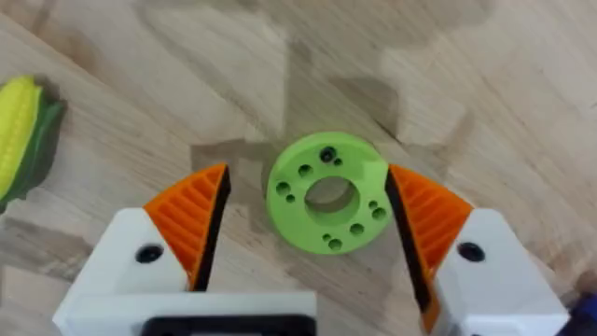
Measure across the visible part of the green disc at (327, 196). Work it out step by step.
Physical span ≈ 8.8 cm
Opposite edges: (323, 132), (332, 253)
Span in pixels = √((332 - 323)² + (253 - 132)²) = 121 px
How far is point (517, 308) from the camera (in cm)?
10.0
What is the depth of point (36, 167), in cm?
22.0
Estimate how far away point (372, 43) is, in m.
0.213
